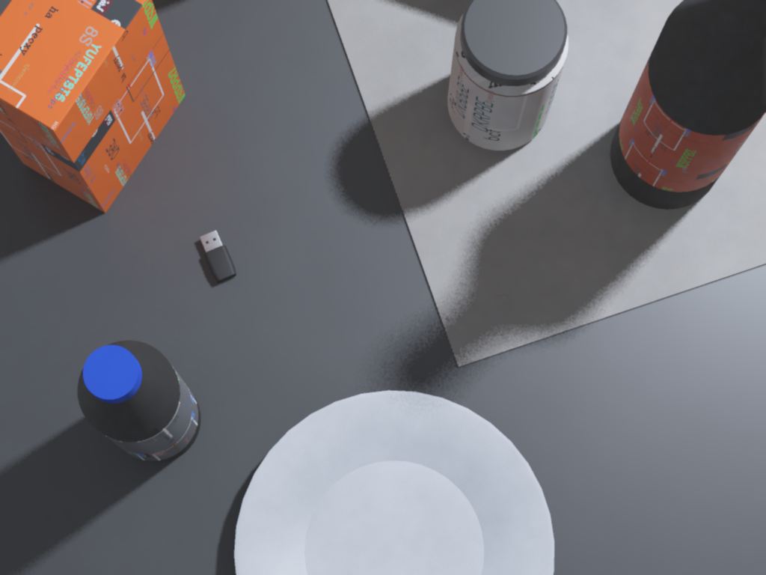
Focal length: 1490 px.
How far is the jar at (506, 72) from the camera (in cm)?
93.0
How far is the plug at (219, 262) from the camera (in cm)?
103.4
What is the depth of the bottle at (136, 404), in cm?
84.5
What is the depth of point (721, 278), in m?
0.999
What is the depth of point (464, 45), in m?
0.899
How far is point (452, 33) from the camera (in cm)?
104.0
